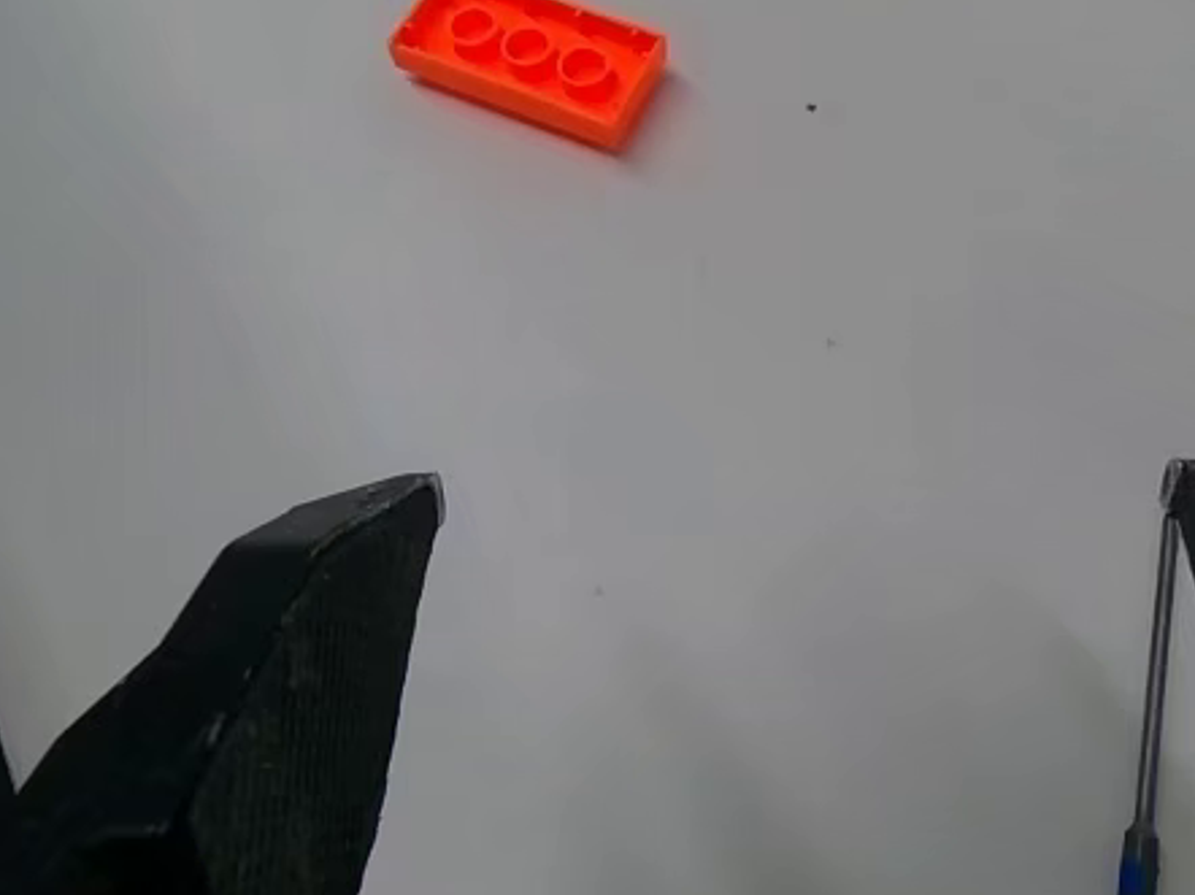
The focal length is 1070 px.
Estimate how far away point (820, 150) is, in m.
0.26
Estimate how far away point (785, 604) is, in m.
0.21
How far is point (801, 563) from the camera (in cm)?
21.9
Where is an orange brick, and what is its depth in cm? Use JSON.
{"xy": [571, 68], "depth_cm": 26.1}
